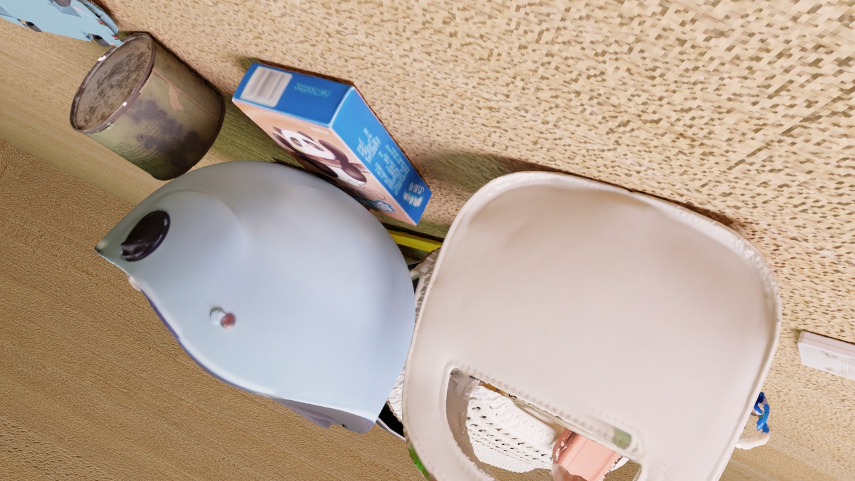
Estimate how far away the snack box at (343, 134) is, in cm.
44.9
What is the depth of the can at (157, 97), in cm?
48.4
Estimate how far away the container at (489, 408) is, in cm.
56.5
